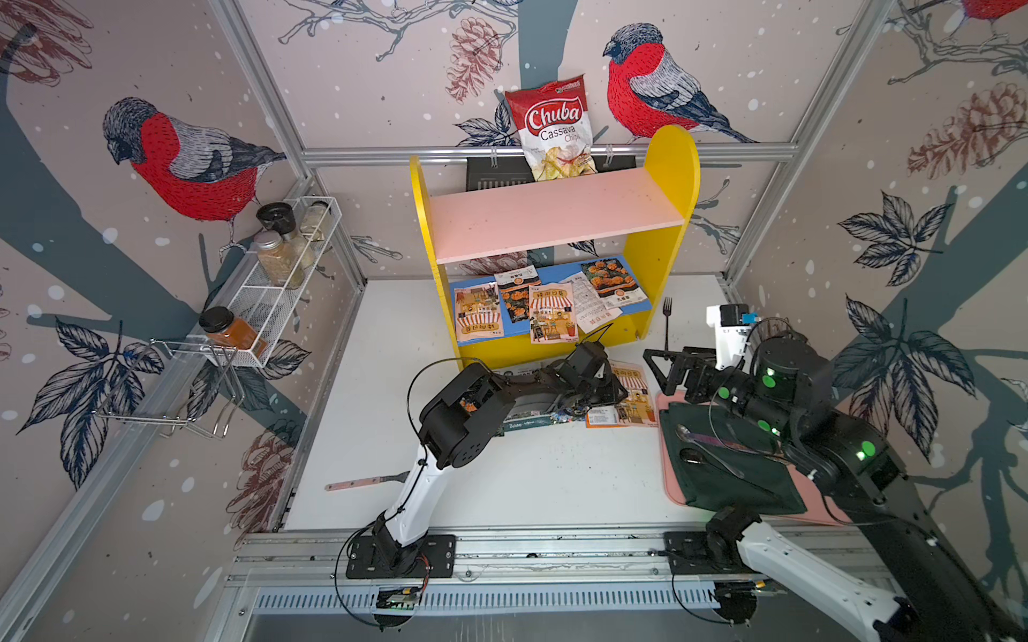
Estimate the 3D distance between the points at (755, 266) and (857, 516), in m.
0.922
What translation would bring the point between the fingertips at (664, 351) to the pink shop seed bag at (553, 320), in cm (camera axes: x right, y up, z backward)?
-16.0, 4.3, -30.3
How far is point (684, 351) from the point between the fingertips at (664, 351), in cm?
4.7
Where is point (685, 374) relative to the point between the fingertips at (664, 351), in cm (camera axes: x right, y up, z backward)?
-0.2, -2.3, 8.8
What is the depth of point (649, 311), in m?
0.986
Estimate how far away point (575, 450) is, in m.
0.885
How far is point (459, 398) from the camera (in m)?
0.568
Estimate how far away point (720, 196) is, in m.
1.098
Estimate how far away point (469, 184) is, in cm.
94.6
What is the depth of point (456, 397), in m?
0.566
